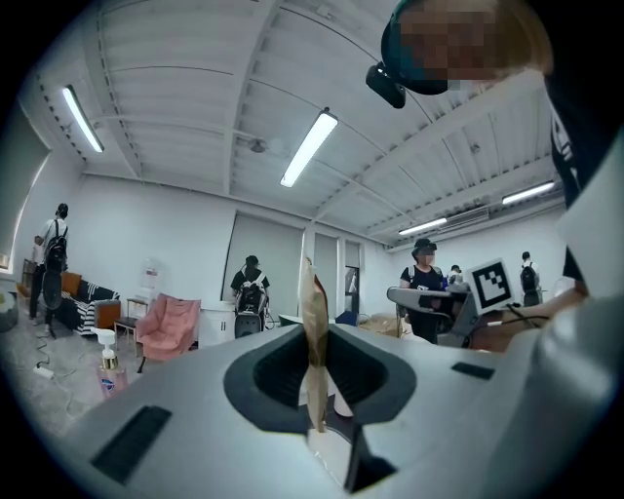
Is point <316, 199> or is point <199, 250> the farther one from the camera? point <316, 199>
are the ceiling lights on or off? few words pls They're switched on
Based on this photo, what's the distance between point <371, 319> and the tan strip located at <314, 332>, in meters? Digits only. 3.22
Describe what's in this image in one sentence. A fisheye view from a gripper holding a thin tan item, with several people wearing backpacks, a pink armchair and other furniture in a white-walled room.
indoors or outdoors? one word Indoors
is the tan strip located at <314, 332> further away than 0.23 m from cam no
